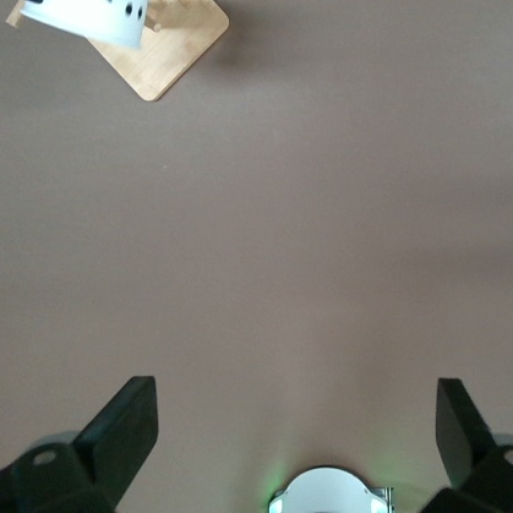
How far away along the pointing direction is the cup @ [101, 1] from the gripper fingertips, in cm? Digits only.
22.2
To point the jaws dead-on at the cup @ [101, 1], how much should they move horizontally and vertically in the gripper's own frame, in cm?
left by 16.6, up by 21.7
